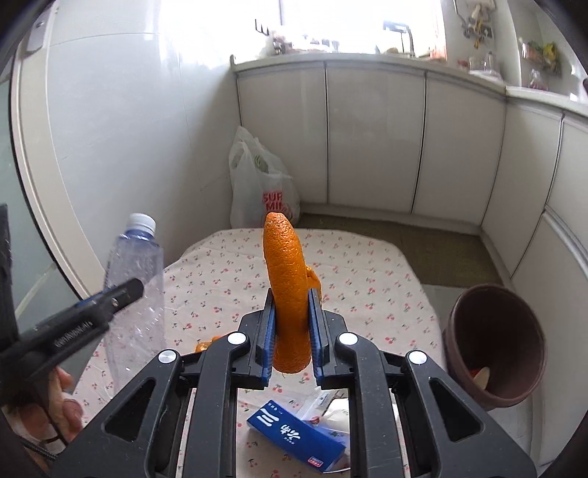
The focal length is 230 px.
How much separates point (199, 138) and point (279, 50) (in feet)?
2.86

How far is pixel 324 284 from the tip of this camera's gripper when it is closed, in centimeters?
30.0

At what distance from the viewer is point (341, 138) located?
85.1cm

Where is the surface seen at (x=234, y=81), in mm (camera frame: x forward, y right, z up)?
(798, -264, 701)

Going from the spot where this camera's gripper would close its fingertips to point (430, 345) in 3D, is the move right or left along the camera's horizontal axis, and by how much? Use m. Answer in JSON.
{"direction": "right", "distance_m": 0.217}

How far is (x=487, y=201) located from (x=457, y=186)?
191 millimetres

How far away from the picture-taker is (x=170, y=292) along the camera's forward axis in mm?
420

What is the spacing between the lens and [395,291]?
38.9 cm

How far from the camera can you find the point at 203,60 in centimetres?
58.5

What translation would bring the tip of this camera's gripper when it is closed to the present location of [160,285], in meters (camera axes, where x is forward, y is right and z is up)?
(0.046, -0.121, -0.004)

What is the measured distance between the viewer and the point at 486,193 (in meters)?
0.74

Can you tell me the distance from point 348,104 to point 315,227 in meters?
0.57

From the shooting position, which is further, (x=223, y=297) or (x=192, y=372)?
(x=223, y=297)

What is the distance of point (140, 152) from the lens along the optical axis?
48.5 centimetres

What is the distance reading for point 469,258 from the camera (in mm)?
781

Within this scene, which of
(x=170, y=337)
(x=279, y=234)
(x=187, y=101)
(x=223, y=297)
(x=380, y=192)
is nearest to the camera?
(x=279, y=234)

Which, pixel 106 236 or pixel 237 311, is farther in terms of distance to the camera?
pixel 106 236

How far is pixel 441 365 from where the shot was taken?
253mm

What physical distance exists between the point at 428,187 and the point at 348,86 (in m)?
0.54

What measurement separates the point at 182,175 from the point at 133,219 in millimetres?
562

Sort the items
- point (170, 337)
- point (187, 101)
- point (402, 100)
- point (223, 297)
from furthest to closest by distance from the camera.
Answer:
1. point (402, 100)
2. point (187, 101)
3. point (223, 297)
4. point (170, 337)

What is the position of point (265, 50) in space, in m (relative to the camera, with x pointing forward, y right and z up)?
(0.956, -0.166, 1.089)

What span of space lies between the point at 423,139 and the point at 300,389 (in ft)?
3.04

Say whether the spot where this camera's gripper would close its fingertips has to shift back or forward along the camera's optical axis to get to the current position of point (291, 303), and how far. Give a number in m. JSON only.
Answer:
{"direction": "back", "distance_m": 0.029}

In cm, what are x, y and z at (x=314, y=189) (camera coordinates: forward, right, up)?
(103.0, 9.1, 23.2)

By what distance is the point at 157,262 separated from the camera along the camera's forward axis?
0.587 feet
